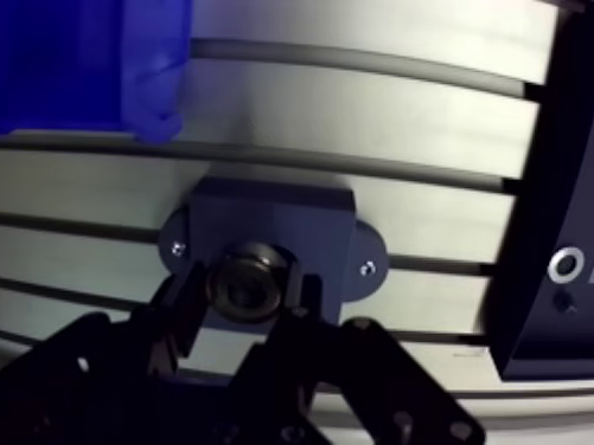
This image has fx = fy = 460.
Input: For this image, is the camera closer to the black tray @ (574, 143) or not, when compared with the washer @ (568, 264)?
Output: yes
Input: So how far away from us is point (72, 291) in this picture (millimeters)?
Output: approximately 268 millimeters
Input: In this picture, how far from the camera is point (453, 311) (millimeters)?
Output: approximately 247 millimeters
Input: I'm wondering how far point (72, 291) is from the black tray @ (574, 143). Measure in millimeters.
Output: approximately 298 millimeters
